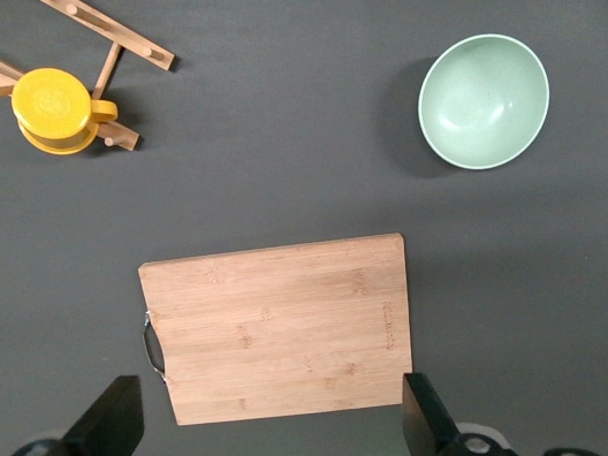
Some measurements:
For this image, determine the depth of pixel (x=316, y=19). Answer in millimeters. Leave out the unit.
492

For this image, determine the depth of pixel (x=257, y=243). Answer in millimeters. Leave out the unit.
560

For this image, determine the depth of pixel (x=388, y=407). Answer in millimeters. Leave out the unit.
619

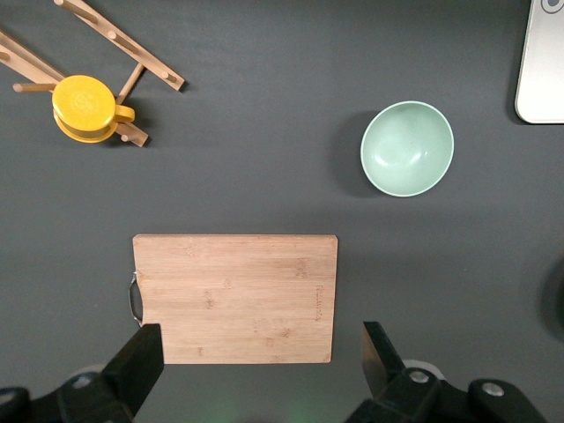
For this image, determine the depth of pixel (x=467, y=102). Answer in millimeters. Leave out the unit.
524

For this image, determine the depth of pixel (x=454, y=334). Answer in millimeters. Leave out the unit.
626

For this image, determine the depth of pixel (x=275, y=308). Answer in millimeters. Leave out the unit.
585

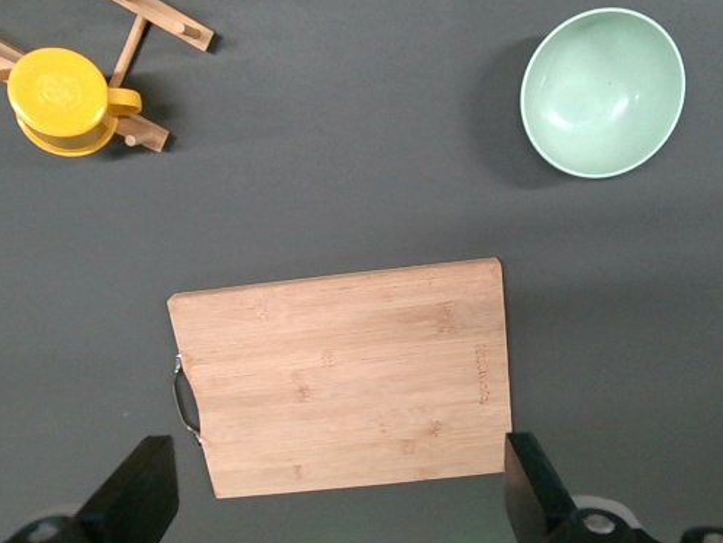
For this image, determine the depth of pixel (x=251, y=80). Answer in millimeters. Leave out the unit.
511

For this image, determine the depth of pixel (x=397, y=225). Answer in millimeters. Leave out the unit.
545

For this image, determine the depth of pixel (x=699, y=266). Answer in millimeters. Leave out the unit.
545

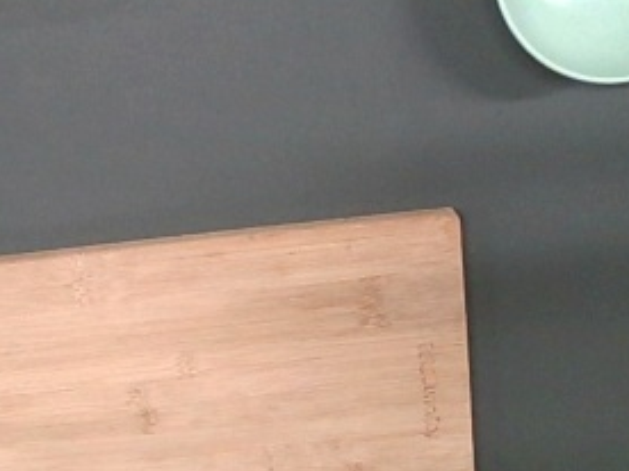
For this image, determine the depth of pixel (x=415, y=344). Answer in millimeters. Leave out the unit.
573

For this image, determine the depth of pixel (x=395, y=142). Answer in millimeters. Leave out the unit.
546

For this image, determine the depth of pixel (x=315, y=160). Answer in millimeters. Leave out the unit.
547

